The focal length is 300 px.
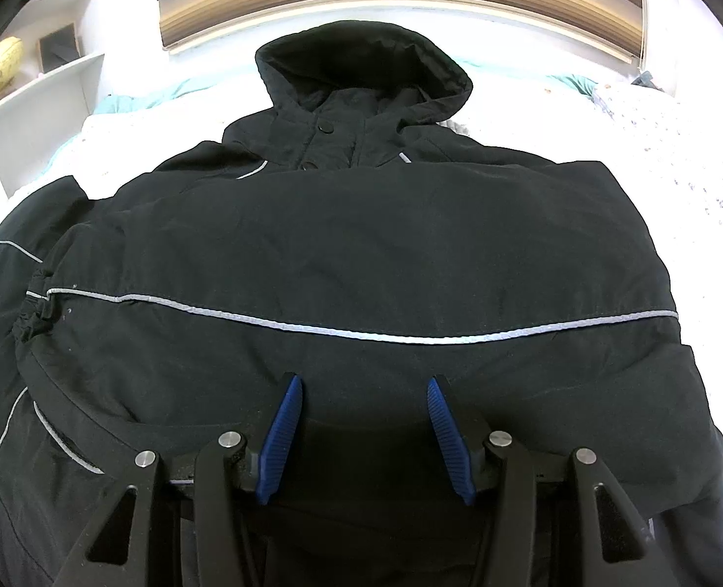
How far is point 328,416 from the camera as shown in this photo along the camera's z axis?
0.377 ft

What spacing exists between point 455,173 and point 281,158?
0.461ft

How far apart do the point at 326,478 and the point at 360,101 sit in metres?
0.390

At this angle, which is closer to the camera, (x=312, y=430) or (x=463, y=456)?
(x=463, y=456)

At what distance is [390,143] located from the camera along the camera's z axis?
0.770 ft

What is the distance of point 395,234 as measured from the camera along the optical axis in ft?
0.498

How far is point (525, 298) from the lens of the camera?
134 millimetres

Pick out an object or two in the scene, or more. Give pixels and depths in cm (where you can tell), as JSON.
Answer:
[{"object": "black hooded jacket", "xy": [365, 234], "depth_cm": 15.3}, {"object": "long reflective band", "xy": [365, 334]}, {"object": "white bookshelf", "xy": [37, 100]}]

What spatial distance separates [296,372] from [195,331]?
0.205 feet

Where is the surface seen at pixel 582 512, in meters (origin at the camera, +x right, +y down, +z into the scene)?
(0.051, 0.050, 0.041)

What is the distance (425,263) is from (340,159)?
135 mm

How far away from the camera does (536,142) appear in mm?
316

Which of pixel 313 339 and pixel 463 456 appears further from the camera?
pixel 313 339

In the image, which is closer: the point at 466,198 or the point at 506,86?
the point at 466,198

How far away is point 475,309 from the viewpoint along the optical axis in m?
0.134

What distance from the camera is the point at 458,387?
0.383ft

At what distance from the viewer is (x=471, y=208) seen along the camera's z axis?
0.156 metres

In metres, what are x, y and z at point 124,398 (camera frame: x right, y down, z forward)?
(-0.129, 0.056, 0.119)
